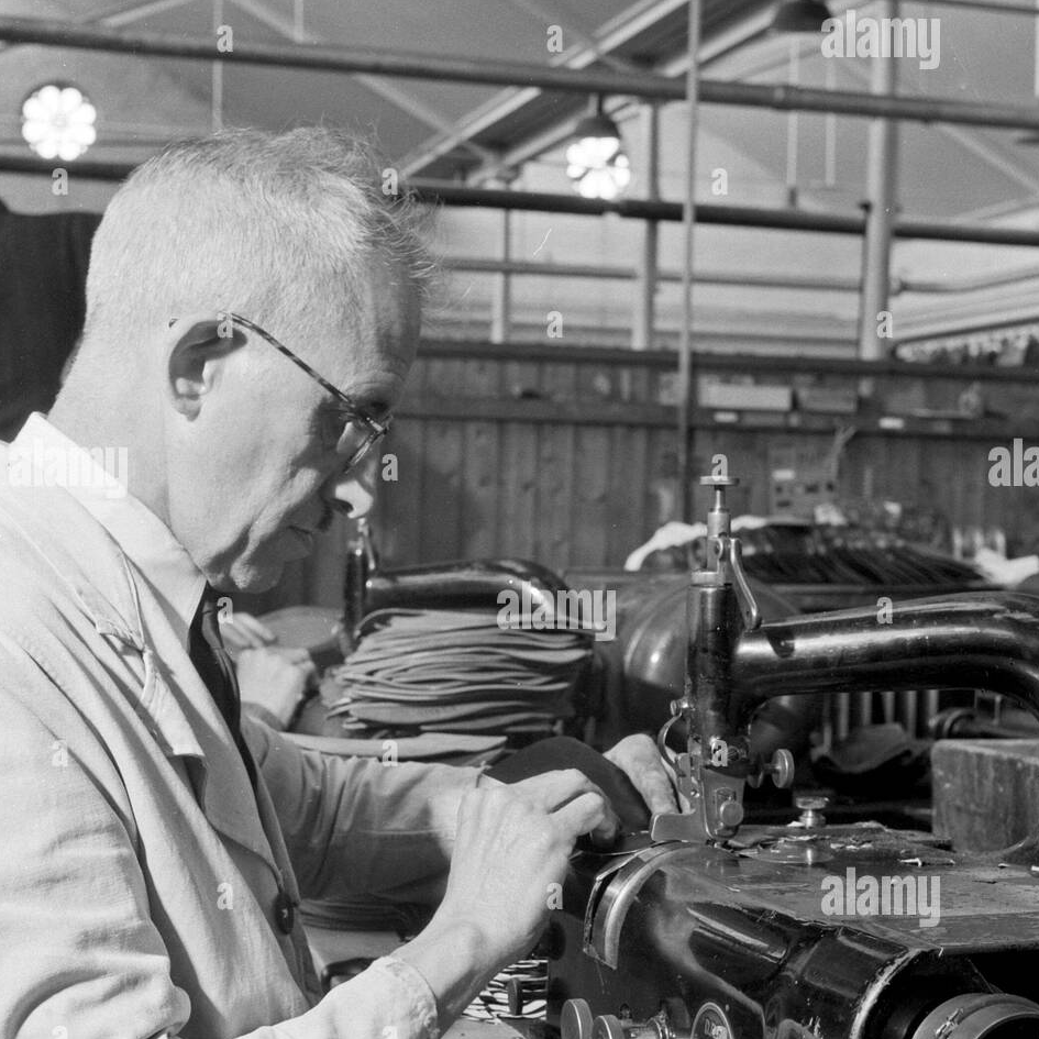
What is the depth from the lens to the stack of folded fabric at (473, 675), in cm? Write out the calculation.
Edge pixels: (326, 676), (578, 681)
True size parallel to the image plane ≈ 32.3 cm
Apparent size = √((578 − 326)² + (681 − 676)²) = 252 px
Focal length ≈ 1690 px
Distance from the camera = focal length × true size ÷ apparent size = 1690 × 32.3 ÷ 252 = 216.6 cm
